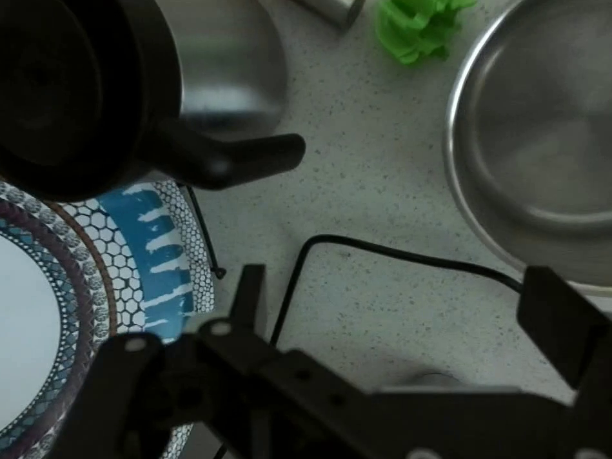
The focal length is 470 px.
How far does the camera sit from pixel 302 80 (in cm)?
37.4

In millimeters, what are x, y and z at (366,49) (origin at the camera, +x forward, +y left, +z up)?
(352, -45, 134)

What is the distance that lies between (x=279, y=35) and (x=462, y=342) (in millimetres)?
291

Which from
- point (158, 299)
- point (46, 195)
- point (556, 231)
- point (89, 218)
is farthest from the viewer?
point (158, 299)

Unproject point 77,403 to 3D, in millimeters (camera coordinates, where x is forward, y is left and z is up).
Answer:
(89, 43, -33)

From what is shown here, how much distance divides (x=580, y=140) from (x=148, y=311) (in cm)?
36.6

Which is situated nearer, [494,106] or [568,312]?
[568,312]

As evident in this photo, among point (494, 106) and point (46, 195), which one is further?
point (494, 106)

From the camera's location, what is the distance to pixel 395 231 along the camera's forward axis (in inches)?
15.28

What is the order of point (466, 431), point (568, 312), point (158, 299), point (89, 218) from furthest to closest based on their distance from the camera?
point (158, 299) > point (89, 218) > point (568, 312) > point (466, 431)

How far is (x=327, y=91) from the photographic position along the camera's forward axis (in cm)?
37.1

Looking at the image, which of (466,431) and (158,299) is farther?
(158,299)

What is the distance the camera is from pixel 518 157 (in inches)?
13.43

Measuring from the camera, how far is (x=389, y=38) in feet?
0.997

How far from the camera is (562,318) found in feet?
0.438

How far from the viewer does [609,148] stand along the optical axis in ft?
1.057

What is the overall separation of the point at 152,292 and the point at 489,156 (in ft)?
0.991

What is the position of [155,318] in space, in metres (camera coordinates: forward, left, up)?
(0.424, 0.136, -0.080)

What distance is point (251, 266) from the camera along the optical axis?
152mm

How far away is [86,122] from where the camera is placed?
233mm

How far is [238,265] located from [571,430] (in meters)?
0.386

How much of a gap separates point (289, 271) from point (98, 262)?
0.531 feet

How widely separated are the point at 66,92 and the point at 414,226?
0.263 m
